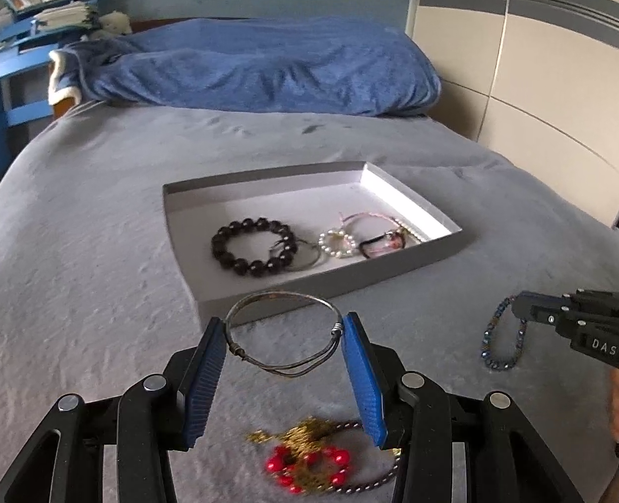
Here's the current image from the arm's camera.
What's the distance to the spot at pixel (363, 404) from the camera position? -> around 8.5 cm
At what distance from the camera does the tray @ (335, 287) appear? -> around 24.9 cm
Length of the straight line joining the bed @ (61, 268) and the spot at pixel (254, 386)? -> around 21.7 cm
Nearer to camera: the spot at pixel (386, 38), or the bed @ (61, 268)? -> the bed @ (61, 268)
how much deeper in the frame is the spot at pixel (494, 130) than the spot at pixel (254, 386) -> around 112.1 cm
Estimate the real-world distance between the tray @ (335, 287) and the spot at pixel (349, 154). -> around 39.7 cm
